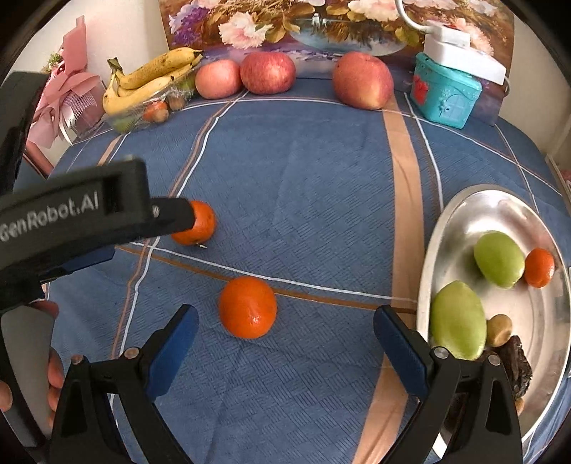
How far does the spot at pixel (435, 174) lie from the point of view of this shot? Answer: Somewhere near 15.8 centimetres.
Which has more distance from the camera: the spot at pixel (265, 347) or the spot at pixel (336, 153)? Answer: The spot at pixel (336, 153) is deeper.
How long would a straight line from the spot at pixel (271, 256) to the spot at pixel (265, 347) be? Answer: Around 6.2 centimetres.
